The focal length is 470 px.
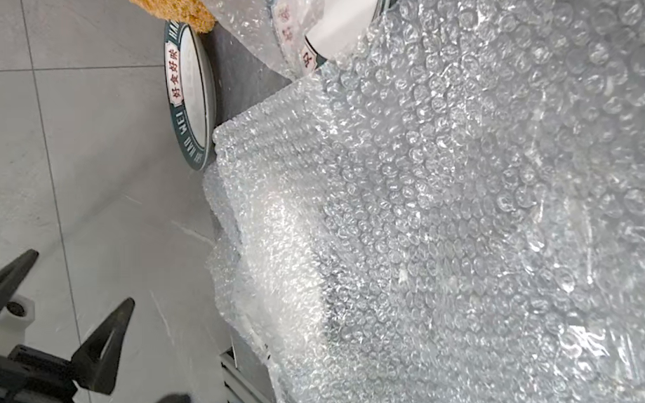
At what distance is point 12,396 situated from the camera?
1.484 ft

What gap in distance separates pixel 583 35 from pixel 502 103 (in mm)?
51

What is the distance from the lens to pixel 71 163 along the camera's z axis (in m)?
0.77

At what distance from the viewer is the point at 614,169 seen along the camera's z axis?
163 millimetres

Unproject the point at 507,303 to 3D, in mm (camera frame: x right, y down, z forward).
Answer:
(94, 48, 229)

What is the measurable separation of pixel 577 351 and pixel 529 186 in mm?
73

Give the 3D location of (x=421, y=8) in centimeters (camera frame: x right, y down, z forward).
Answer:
(5.2, -9.5, 23.8)

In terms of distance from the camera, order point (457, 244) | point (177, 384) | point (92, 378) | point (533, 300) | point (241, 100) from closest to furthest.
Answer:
point (533, 300), point (457, 244), point (92, 378), point (241, 100), point (177, 384)

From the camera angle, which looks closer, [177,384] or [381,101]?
[381,101]

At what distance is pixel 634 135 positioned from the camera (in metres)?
0.15

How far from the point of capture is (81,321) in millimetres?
777

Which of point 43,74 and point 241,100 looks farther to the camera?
point 43,74

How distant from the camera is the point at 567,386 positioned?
207 mm

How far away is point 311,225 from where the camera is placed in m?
0.38

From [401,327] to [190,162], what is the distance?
0.50 meters

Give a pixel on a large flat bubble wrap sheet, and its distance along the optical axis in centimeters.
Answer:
[585,167], 17.6 centimeters

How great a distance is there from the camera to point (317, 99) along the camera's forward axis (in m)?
0.28

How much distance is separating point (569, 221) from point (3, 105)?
765mm
